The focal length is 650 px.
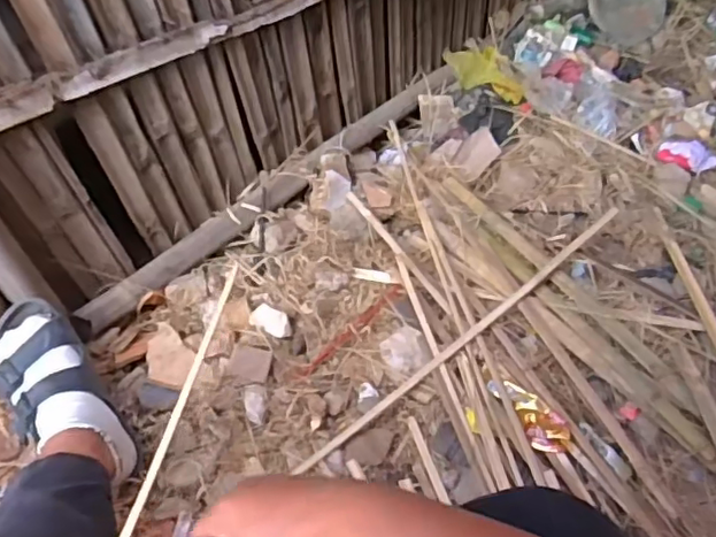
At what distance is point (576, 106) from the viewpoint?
1269 mm

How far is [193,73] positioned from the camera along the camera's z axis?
94.0cm

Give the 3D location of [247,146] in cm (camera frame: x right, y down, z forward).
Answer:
(-17.6, -19.8, 107.7)

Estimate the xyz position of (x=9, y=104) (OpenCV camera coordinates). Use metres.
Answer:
(-0.393, -0.187, 0.779)

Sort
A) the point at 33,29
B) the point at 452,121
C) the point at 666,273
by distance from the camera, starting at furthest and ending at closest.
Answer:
the point at 452,121
the point at 666,273
the point at 33,29

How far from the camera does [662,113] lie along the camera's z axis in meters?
1.252

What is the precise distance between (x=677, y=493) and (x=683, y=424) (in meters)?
0.094

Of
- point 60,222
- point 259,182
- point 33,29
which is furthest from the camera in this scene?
point 259,182

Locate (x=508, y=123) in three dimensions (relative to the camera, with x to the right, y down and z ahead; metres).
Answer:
(0.303, -0.289, 1.271)

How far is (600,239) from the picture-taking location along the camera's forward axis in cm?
109.7

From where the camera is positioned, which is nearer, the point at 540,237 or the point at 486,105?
the point at 540,237

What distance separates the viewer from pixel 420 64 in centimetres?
131.3

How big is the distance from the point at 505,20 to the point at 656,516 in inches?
42.61

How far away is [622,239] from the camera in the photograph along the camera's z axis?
109.3 centimetres

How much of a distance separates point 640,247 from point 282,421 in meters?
0.661

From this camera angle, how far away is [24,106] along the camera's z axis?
0.788m

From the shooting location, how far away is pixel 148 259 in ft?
3.374

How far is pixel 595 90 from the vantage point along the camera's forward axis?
1.285 meters

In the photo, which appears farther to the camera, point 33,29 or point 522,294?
point 522,294

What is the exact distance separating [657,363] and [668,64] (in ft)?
2.556

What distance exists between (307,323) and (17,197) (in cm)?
40.9

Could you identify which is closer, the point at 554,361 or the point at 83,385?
the point at 83,385

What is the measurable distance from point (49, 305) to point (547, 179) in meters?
0.834
